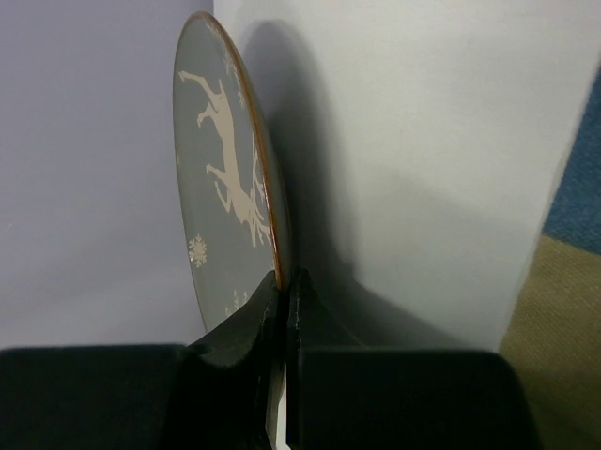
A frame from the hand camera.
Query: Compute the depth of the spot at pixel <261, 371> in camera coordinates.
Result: 6.0 cm
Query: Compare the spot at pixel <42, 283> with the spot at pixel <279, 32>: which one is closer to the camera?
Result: The spot at pixel <279, 32>
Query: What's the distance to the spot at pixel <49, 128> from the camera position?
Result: 32.3 cm
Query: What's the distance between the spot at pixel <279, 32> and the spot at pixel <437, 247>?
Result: 12.9 cm
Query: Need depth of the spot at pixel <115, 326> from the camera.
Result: 45.0 cm
